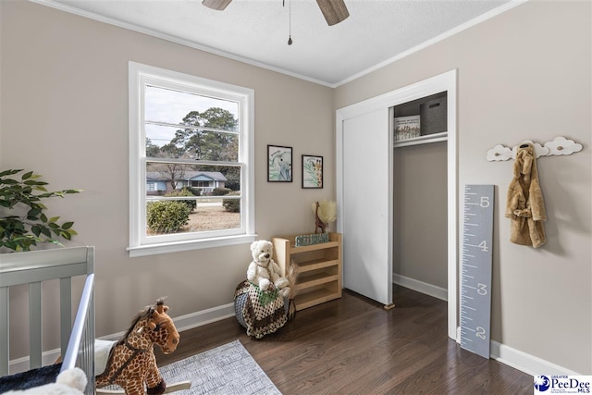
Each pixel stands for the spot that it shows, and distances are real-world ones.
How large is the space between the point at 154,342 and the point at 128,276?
3.25 feet

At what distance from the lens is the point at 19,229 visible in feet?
5.35

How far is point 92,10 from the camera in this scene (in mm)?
2008

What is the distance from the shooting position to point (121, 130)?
218 centimetres

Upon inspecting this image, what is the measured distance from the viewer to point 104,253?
6.95 feet

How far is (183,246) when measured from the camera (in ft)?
7.96

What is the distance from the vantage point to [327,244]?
302cm

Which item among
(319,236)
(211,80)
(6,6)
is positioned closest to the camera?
(6,6)

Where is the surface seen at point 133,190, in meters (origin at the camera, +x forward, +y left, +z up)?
(2.23, 1.31, 0.06)

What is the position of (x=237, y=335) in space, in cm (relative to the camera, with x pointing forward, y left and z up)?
(236, 50, -118)

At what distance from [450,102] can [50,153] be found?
120 inches

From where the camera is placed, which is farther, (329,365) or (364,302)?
(364,302)

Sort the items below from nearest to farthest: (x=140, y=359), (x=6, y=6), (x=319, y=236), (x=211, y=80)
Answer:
(x=140, y=359) → (x=6, y=6) → (x=211, y=80) → (x=319, y=236)

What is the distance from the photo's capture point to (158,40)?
91.2 inches

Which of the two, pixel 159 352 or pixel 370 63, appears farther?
pixel 370 63

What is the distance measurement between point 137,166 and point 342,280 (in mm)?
2541

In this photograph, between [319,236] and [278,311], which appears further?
[319,236]

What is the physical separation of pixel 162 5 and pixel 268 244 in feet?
6.57

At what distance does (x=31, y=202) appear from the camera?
1.71 m

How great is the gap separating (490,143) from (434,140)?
0.95 m

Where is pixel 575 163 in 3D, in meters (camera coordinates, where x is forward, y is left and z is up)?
(1.69, -1.71, 0.21)

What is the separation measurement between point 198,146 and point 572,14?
9.27 ft

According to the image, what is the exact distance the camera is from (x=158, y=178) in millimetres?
2404
